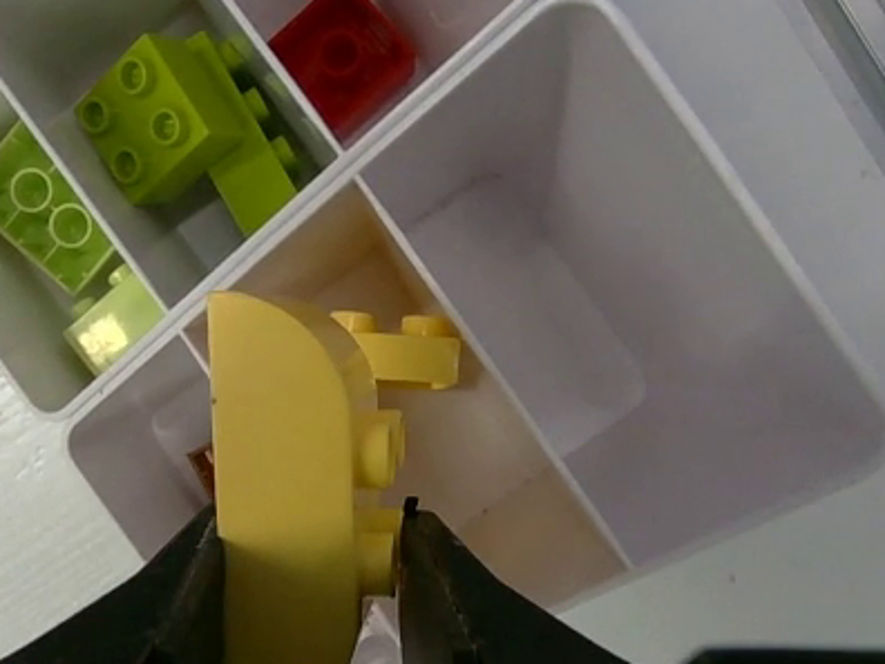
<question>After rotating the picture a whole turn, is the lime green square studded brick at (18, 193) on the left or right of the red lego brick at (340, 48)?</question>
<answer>left</answer>
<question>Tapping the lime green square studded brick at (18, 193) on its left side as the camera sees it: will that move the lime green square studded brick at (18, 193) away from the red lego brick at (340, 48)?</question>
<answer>no</answer>
